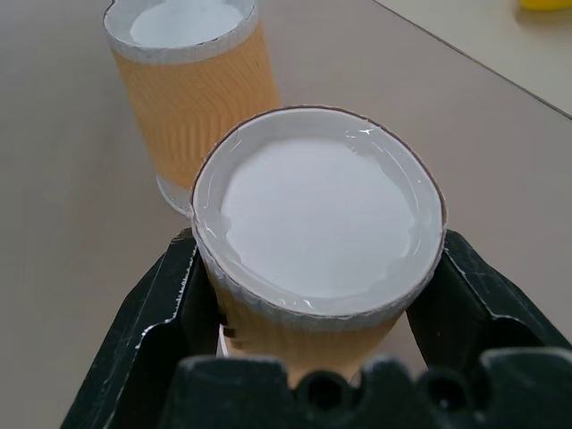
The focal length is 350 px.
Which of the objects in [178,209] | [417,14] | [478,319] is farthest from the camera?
[417,14]

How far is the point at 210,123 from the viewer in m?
0.132

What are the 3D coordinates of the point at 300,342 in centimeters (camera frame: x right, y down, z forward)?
(0.4, 2.5, 6.7)

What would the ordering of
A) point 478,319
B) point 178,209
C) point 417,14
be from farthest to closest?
point 417,14 > point 178,209 > point 478,319

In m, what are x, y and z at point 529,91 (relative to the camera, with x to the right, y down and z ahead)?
(0.152, -0.074, 0.214)

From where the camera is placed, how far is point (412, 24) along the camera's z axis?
0.259m

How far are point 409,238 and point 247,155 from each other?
38 mm

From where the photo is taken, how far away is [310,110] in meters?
0.081

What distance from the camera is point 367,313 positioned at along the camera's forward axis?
0.199ft

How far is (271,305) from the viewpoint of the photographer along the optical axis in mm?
60

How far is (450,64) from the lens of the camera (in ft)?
0.757

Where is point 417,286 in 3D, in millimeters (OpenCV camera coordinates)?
(24, 13, 63)

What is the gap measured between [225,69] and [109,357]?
0.320ft

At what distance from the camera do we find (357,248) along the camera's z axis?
0.223ft

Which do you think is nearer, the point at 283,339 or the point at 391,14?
the point at 283,339

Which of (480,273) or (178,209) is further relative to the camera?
(178,209)

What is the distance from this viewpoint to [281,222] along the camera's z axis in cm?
7.0

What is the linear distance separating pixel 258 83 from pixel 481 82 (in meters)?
0.161

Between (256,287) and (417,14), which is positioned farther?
(417,14)

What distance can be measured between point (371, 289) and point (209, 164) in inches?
1.60

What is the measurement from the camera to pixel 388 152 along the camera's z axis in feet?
0.256

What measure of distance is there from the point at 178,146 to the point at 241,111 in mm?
28

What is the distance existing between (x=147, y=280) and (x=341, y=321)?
38 mm
